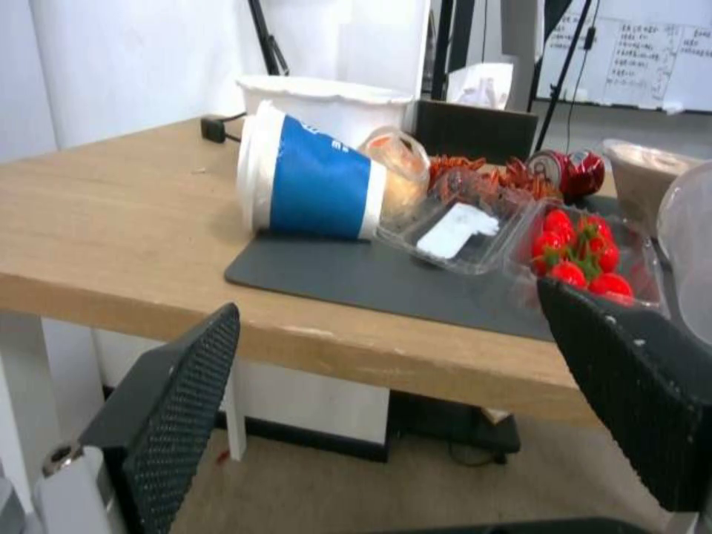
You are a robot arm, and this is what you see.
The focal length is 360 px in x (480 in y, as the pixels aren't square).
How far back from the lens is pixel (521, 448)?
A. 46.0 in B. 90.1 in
A
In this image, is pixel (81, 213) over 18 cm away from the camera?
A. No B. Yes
B
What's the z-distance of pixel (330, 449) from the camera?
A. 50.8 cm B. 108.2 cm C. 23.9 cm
B
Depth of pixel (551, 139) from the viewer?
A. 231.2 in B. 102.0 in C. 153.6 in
B
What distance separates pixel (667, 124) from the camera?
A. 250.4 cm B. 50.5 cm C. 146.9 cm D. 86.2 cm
A
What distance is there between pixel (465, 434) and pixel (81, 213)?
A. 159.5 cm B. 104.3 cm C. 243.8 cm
B
